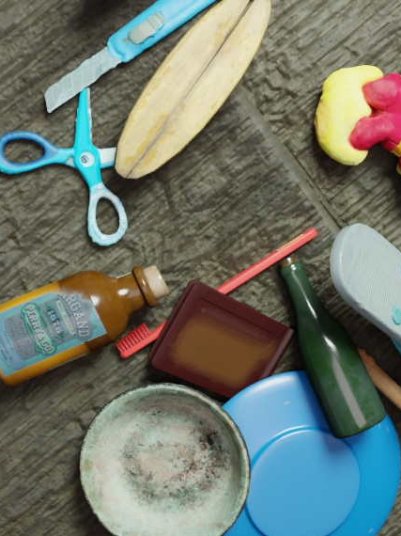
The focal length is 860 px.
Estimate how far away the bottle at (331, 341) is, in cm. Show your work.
Opposite edges: (282, 261), (363, 432)
Real size across the line of sight ~ 17.7 cm
Size in pixels = sqrt((363 - 282)**2 + (432 - 261)**2) = 189 px
Depth = focal length * real size / size in pixels = 860 * 17.7 / 189 = 80.5 cm
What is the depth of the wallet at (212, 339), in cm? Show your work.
Opposite edges: (166, 320), (271, 374)
Real size across the line of sight ~ 10.9 cm
Size in pixels = sqrt((271 - 166)**2 + (374 - 320)**2) = 118 px
Depth = focal length * real size / size in pixels = 860 * 10.9 / 118 = 79.4 cm
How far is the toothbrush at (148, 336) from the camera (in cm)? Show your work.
Opposite edges: (117, 351), (313, 227)
Real size across the line of sight ~ 21.3 cm
Size in pixels = sqrt((313 - 117)**2 + (351 - 227)**2) = 232 px
Depth = focal length * real size / size in pixels = 860 * 21.3 / 232 = 79.0 cm
